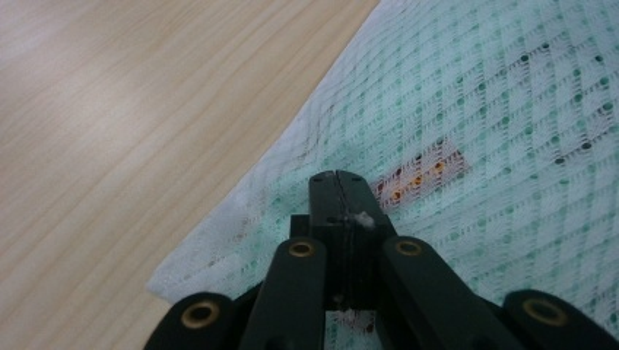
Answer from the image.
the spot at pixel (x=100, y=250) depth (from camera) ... 5.0 inches
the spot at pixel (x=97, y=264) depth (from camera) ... 4.9 inches
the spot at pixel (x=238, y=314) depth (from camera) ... 2.4 inches
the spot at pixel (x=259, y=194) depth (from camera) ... 4.7 inches
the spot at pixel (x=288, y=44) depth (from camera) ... 6.6 inches
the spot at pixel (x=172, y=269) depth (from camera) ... 4.8 inches
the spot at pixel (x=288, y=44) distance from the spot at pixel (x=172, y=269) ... 4.8 inches
